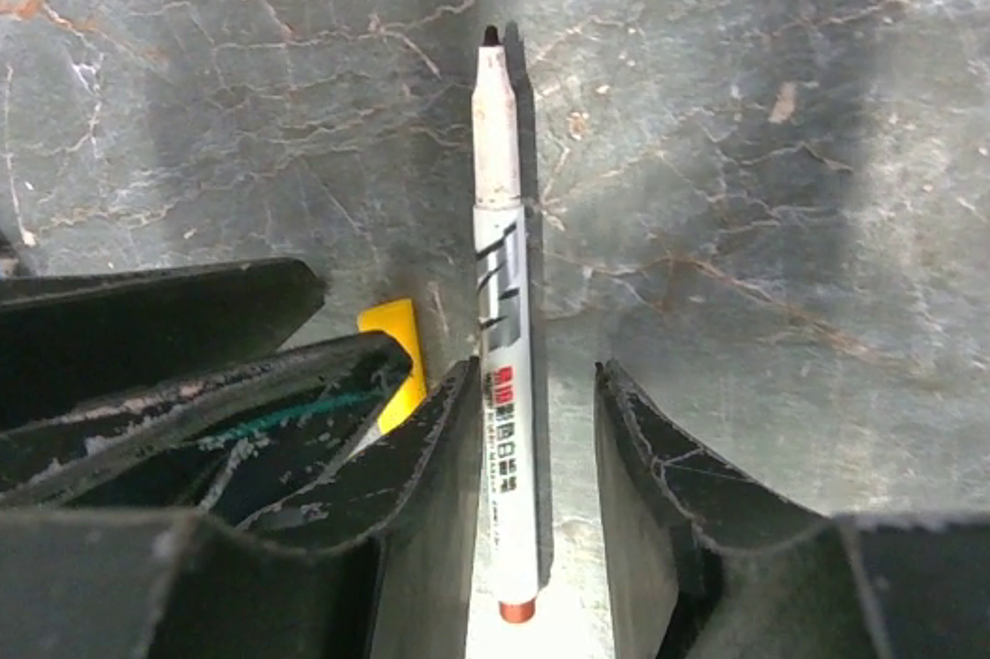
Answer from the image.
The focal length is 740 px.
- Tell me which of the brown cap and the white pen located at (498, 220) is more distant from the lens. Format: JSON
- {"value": "brown cap"}
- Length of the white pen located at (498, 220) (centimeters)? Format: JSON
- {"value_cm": 12.6}
